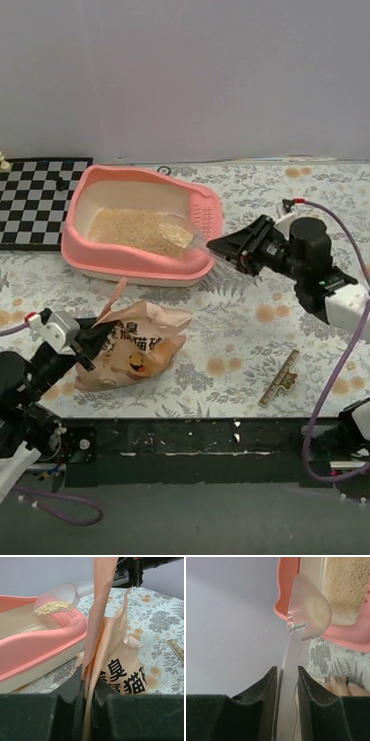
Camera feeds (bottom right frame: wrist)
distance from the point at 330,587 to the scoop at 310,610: 0.30 metres.
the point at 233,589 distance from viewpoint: 0.71 metres.
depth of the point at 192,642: 0.72 metres.
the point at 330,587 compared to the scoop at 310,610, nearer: The scoop at 310,610.
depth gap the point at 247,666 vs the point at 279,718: 0.67 metres.
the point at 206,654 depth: 0.74 metres.
